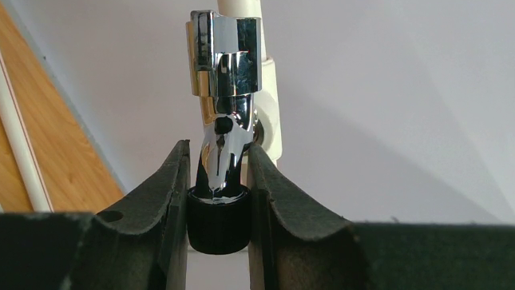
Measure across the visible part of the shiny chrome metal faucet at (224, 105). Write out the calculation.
True size ≈ 6.3 cm
Edge pixels: (223, 16), (226, 203)
Apparent size = √((226 − 223)² + (203 − 16)²) = 187 px
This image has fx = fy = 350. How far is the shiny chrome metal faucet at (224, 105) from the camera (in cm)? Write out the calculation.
Depth = focal length × true size ÷ apparent size = 350 × 6.3 ÷ 187 = 11.8 cm
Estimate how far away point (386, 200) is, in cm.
79.2
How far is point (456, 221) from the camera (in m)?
0.824
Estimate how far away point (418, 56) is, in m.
0.548
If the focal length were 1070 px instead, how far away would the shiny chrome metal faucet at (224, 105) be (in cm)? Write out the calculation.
Depth = focal length × true size ÷ apparent size = 1070 × 6.3 ÷ 187 = 36.0 cm
